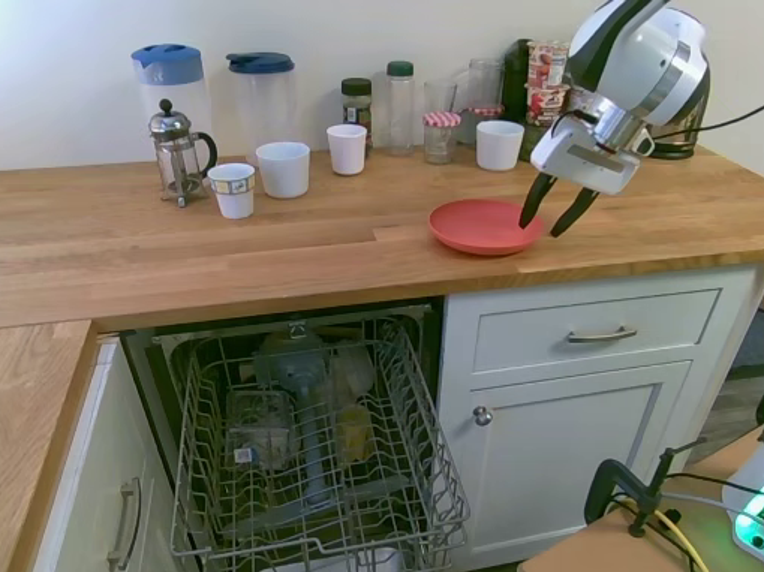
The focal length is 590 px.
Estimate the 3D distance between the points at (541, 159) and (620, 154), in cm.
14.1
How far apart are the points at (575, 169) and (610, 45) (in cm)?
20.8
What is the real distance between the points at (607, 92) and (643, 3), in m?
0.115
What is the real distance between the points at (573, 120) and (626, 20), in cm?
17.2
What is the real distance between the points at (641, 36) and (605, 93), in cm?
7.3
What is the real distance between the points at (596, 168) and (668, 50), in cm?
21.1
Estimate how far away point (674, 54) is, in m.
0.724
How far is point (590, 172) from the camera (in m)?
0.919
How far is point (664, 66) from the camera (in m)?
0.725
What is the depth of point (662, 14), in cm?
78.9
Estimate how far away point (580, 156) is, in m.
0.887
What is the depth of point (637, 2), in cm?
66.4
